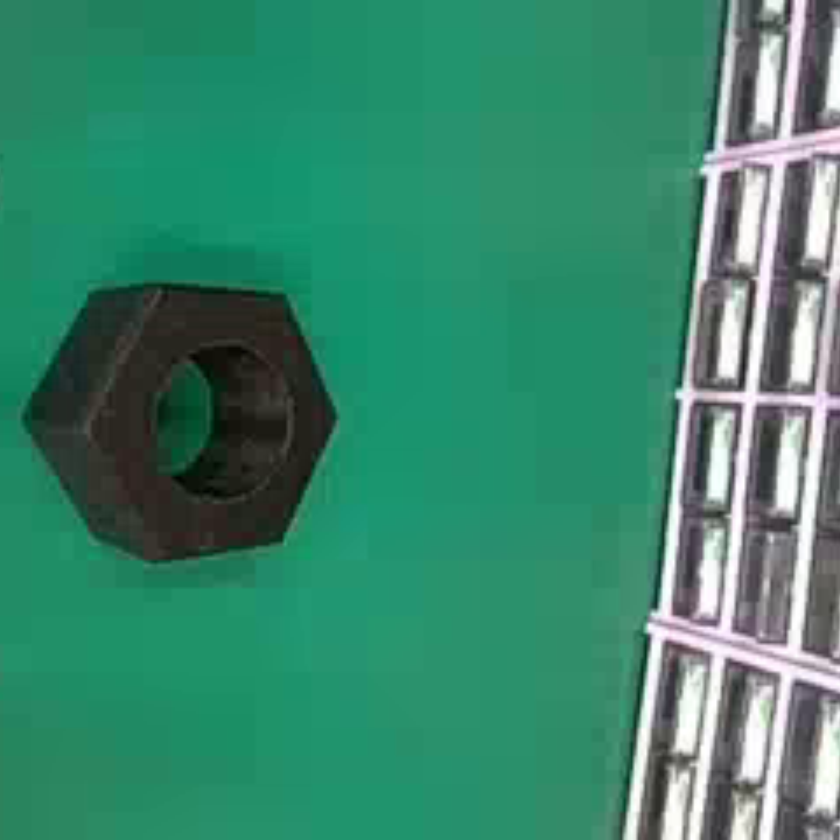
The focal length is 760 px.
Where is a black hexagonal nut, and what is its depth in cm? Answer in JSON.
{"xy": [218, 509], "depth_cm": 24.4}
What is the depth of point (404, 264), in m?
0.36
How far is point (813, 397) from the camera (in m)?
0.47
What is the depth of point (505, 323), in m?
0.41
